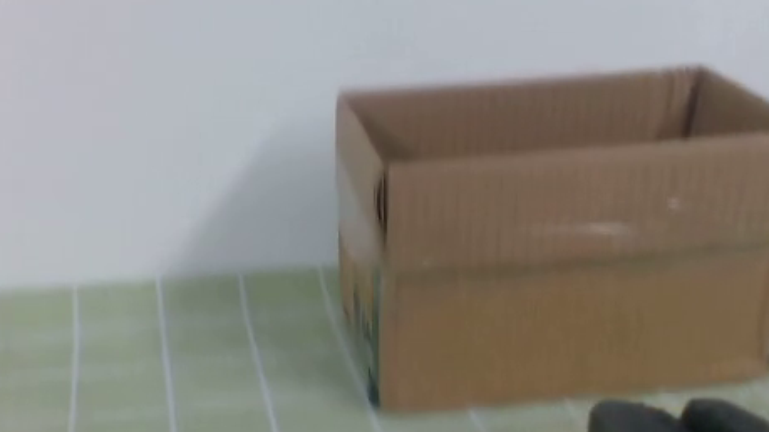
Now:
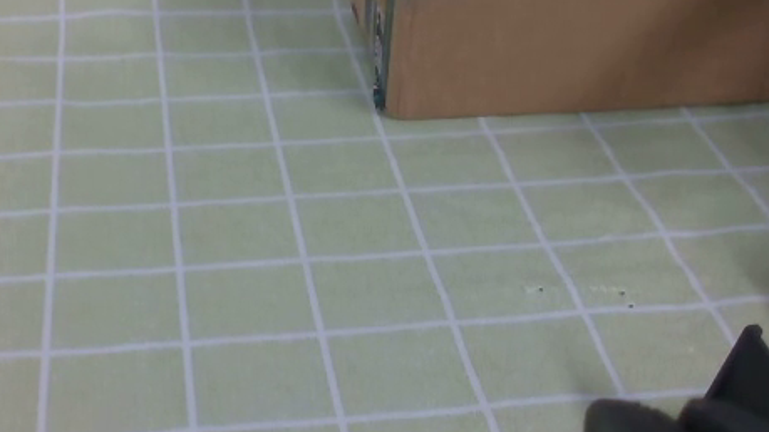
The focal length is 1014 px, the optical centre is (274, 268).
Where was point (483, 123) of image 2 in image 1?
[473, 415]
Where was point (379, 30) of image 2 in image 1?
[368, 336]
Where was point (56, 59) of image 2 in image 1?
[70, 374]
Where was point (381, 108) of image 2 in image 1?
[375, 404]
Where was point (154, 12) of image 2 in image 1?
[161, 323]
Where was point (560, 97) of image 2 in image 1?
[542, 389]
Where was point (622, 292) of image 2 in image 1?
out of view
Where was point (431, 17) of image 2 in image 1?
[413, 324]
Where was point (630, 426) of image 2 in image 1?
on the gripper
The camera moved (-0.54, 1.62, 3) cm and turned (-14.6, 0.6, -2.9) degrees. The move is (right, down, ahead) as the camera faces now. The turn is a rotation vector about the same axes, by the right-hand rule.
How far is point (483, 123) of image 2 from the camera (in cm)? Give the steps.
Match in image 1: (473, 415)
Lens distortion: small
Corrected for the turn = (473, 415) rotated by (14.6, -0.6, 2.9) degrees = (460, 165)
Disparity in y = 165 - 123 = 42 px
Pixels from centre = 165 - 268 = -103 px
Depth = (focal length * move down - pixels from centre * move ahead) / disparity = (1014 * 1.62 - (-103) * 3) / 42 = (1642.68 - (-309)) / 42 = 1951.68 / 42 = 46.5 cm
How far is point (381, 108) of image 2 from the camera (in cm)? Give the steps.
Match in image 1: (375, 404)
Lens distortion: small
Corrected for the turn = (375, 404) rotated by (14.6, -0.6, 2.9) degrees = (364, 149)
Disparity in y = 149 - 108 = 41 px
Pixels from centre = 149 - 268 = -119 px
Depth = (focal length * move down - pixels from centre * move ahead) / disparity = (1014 * 1.62 - (-119) * 3) / 41 = (1642.68 - (-357)) / 41 = 1999.68 / 41 = 48.8 cm
